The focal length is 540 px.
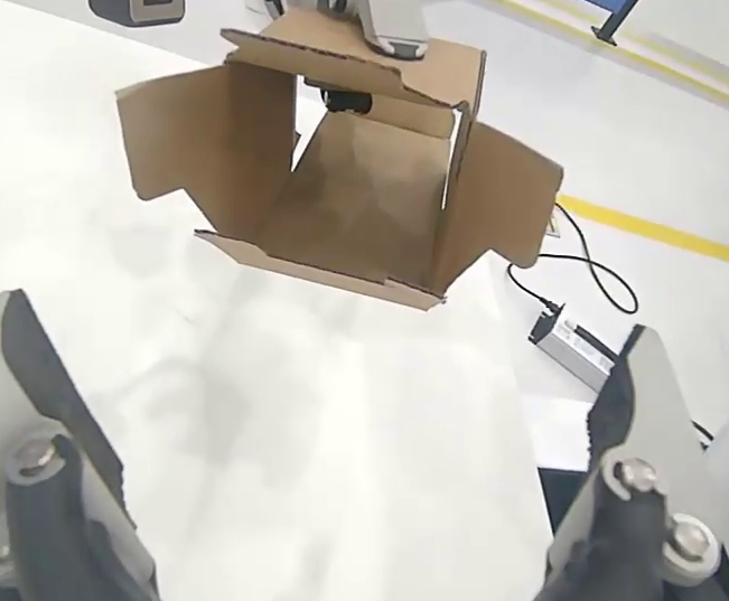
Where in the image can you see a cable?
[536,298]

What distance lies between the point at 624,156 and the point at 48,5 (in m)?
2.21

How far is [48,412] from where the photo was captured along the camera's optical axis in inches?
3.30

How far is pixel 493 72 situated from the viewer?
2347mm

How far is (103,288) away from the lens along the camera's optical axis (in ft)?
1.28

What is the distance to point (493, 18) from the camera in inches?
106.82

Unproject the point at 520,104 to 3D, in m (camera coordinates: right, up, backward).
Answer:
(0.649, 0.817, -2.244)

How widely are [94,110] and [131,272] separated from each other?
7.57 inches

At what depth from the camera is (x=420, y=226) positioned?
235 mm

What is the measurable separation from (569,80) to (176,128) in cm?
282.7

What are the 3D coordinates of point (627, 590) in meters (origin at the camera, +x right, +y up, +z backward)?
(0.032, -0.035, -0.064)

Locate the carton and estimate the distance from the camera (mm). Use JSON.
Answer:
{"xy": [347, 174], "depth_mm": 260}

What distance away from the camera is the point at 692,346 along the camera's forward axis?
5.517 feet

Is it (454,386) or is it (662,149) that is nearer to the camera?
(454,386)

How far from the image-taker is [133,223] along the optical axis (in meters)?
0.44

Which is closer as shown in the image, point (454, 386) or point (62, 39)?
point (454, 386)

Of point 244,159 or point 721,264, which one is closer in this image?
point 244,159

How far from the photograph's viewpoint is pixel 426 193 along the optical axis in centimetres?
25.8

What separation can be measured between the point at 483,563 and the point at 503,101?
7.070ft
